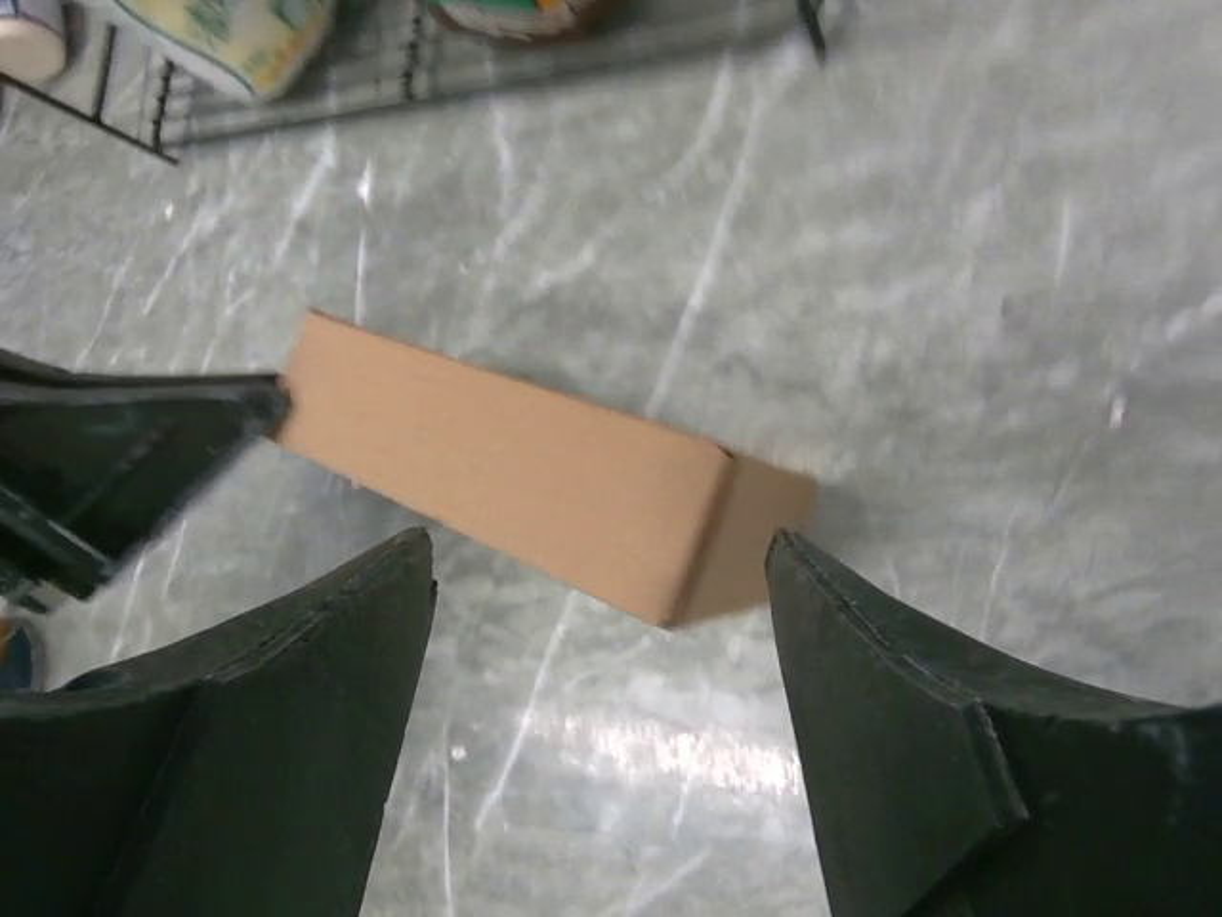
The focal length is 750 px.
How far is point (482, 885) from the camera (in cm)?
32.2
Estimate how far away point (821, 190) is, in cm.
29.0
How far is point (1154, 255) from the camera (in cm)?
23.8
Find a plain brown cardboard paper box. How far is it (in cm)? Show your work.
Position in the image: (638, 511)
Edges: (505, 553), (564, 396)
Size in pixels = sqrt((564 - 505)^2 + (553 - 396)^2) = 168 px
Actual size ≈ 4.9 cm
Depth = focal length * actual size / size in pixels = 750 * 4.9 / 168 = 21.9 cm
